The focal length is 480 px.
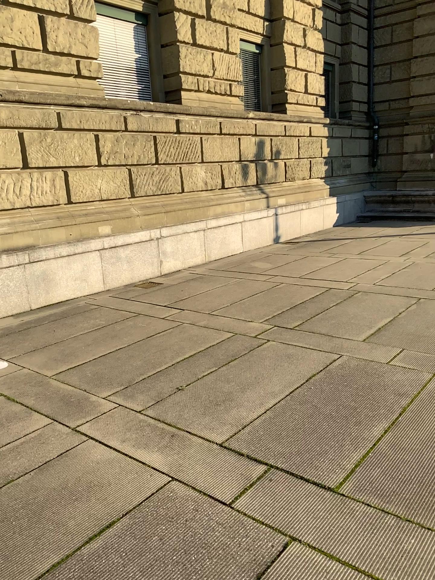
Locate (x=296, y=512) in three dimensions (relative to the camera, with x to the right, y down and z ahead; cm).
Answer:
(35, 101, 212)

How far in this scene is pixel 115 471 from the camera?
266cm

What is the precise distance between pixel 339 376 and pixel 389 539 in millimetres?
1804

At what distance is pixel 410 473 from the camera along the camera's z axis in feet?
8.10

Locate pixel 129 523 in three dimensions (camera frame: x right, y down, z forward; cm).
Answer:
(-41, 113, 226)

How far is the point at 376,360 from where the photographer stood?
398 cm

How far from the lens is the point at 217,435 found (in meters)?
3.01

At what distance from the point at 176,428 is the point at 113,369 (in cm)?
122

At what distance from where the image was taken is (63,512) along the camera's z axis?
7.79 ft

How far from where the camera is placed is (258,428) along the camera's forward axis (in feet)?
10.0

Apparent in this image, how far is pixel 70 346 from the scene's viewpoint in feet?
15.5

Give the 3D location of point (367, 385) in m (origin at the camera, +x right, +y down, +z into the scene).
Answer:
(1.11, 0.75, 3.53)

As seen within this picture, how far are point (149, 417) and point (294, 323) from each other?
2.19 metres

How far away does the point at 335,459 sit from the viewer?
2691mm

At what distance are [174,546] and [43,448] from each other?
4.02ft

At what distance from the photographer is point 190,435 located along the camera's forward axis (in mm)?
3010

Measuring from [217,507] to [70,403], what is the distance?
1631mm
